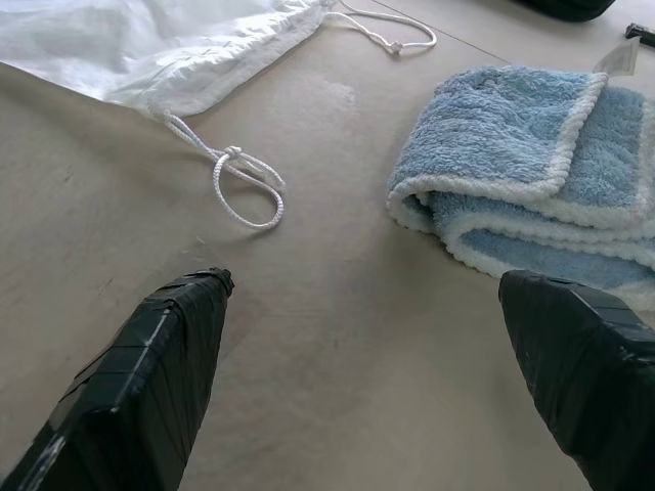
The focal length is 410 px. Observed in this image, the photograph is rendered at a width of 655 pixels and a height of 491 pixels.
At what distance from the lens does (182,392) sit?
7.0cm

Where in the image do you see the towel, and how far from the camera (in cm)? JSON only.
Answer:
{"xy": [532, 174], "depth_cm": 15.1}

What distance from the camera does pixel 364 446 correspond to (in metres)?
0.117

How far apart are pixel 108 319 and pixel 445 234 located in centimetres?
12.7

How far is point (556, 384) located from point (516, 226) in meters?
0.094

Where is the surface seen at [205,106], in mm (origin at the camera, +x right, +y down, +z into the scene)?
(-58, -69, 198)

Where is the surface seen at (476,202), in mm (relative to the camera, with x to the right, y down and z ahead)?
(60, -17, 158)

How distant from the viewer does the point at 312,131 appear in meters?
0.205

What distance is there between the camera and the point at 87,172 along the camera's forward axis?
162 millimetres

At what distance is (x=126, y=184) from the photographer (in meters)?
0.161

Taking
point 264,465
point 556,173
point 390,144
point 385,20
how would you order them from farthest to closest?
point 385,20
point 390,144
point 556,173
point 264,465

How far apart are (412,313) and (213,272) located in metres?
0.078

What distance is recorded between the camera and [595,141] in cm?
16.3

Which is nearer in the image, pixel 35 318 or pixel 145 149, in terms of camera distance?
pixel 35 318

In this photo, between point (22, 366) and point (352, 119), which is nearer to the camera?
point (22, 366)

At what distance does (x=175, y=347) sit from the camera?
0.223 feet

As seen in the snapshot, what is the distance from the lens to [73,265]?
0.444 ft

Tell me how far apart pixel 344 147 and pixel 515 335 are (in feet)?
0.434
